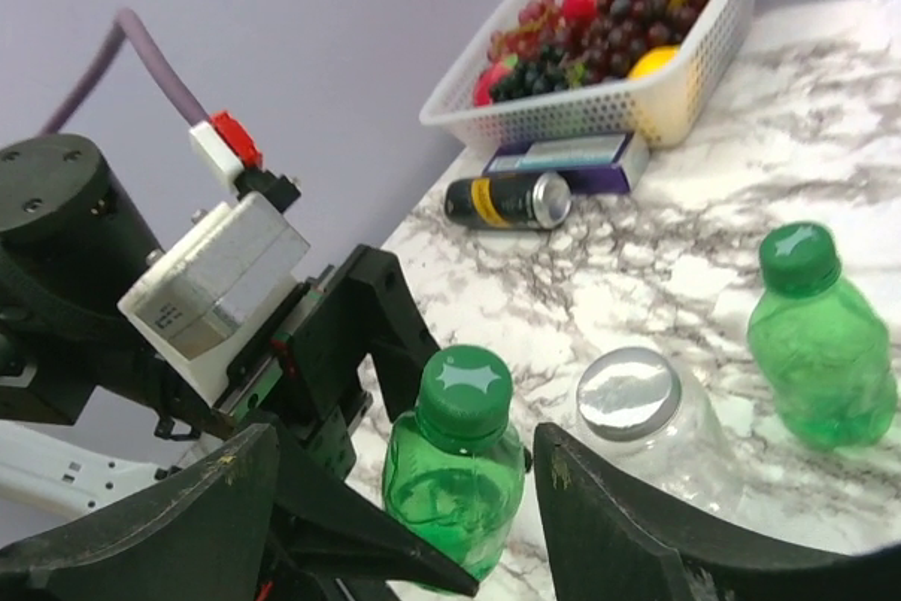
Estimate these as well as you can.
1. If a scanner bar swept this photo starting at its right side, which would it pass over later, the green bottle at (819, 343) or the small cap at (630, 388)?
the small cap
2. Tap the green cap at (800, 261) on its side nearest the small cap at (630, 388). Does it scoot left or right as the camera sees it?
right
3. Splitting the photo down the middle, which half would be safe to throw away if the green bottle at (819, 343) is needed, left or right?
left
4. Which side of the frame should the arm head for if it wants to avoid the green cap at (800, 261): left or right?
left
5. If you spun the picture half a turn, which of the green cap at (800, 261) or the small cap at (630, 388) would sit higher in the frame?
the small cap
